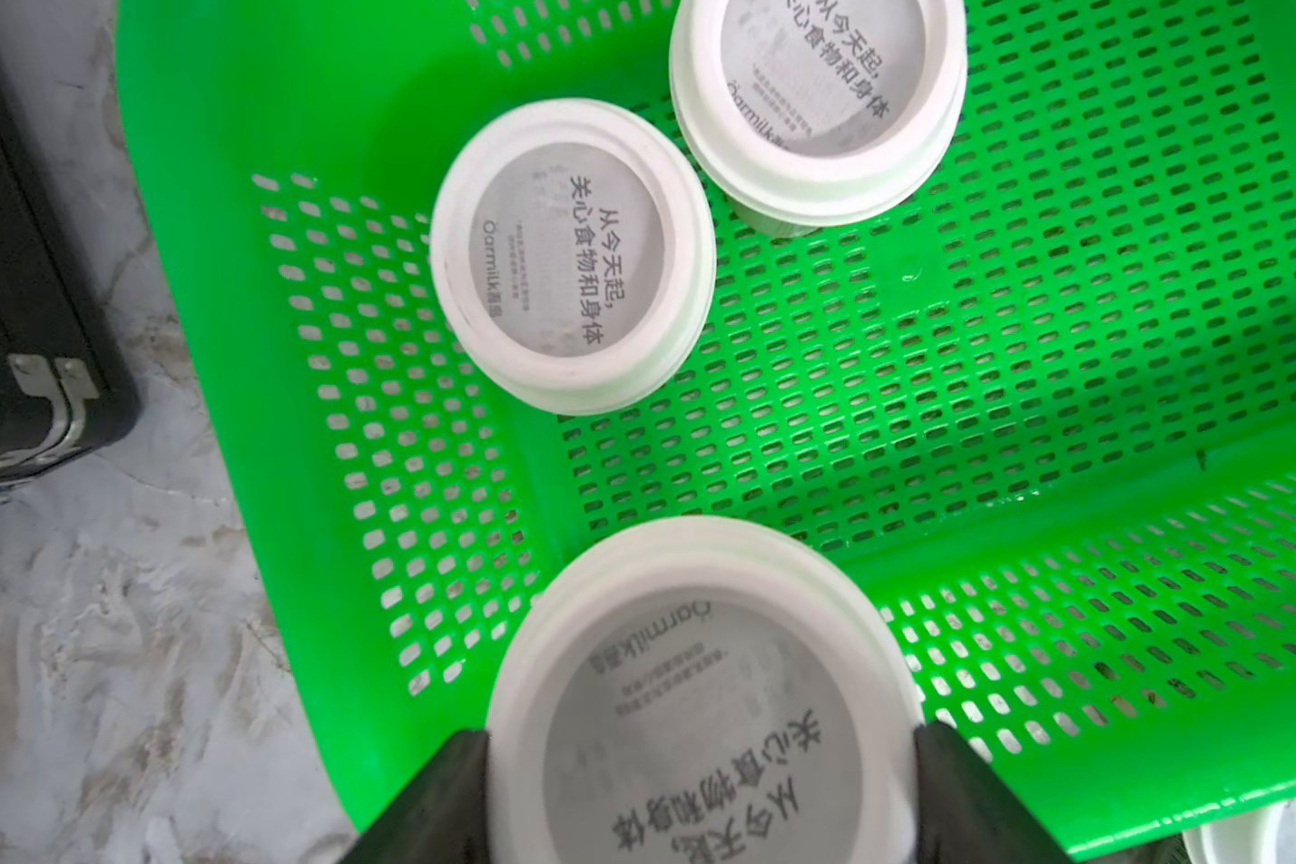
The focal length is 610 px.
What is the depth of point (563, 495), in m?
0.224
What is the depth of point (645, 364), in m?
0.145
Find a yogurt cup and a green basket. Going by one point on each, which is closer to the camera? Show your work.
Yogurt cup: at (574, 246), depth ≈ 14.6 cm
Green basket: at (1161, 405), depth ≈ 21.7 cm
Comparison: 14.6 < 21.7
Closer: yogurt cup
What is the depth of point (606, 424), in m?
0.226
